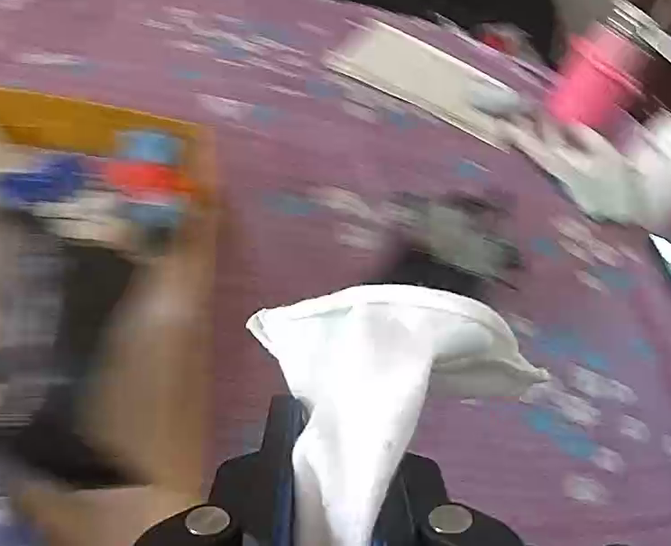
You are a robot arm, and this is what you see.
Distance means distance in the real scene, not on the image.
The direct distance between the spot at (537, 209) and the spot at (450, 454) works out to 27.6 centimeters.
The depth of the spot at (604, 321) is 37.9 centimeters.
Looking through the camera, the spot at (537, 209) is about 45.9 centimeters away.
